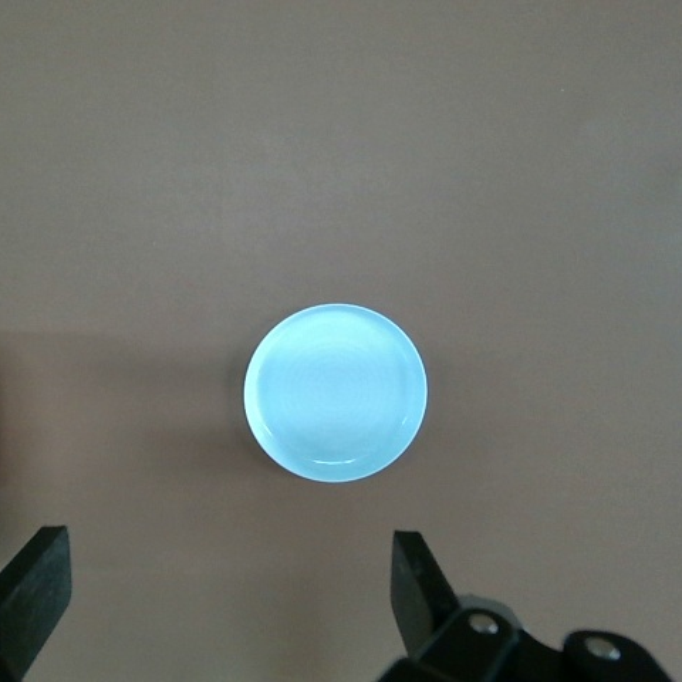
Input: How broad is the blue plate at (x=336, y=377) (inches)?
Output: about 7.3 inches
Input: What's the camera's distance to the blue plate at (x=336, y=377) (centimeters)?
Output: about 56.9 centimeters
